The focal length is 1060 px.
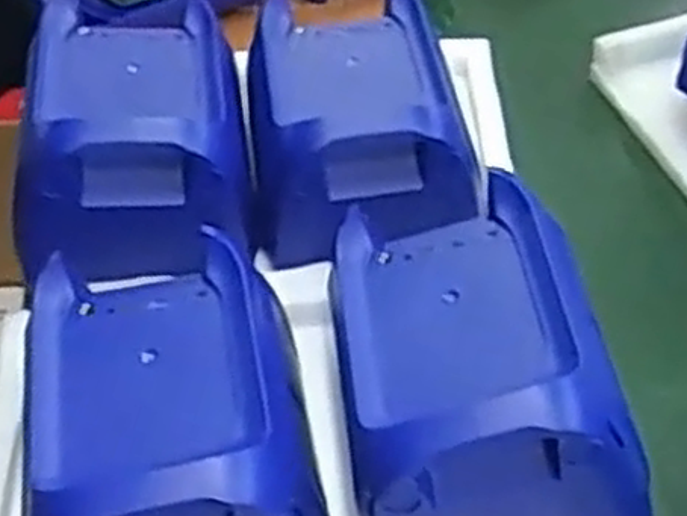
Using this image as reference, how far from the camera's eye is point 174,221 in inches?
30.18

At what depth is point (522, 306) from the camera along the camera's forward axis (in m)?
0.621

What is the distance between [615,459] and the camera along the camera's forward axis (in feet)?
1.825

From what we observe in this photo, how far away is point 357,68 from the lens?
0.833 metres

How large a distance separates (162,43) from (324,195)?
0.657 feet

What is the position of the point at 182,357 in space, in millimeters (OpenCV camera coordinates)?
(-96, 61, 649)

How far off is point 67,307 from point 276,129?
0.196 metres

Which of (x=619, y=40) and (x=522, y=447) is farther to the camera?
(x=619, y=40)

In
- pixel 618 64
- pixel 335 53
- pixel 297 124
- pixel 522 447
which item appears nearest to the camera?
pixel 522 447

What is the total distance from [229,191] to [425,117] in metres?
0.147

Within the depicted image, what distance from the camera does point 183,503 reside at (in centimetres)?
54.7

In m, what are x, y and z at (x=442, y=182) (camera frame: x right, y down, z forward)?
(0.072, -0.055, 0.767)

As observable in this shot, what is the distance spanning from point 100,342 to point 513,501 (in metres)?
0.271

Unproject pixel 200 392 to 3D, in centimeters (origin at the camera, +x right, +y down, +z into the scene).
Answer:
(-8.3, 7.9, 62.5)

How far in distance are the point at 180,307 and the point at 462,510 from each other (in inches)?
8.74

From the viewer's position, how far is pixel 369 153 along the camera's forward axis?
778mm

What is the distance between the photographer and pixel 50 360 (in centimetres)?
63.9

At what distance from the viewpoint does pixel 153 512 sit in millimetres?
547

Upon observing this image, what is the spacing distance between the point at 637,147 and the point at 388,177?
29.1cm

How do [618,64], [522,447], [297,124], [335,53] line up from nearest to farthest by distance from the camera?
[522,447] < [297,124] < [335,53] < [618,64]

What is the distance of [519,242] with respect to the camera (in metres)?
0.653

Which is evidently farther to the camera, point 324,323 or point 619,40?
point 619,40
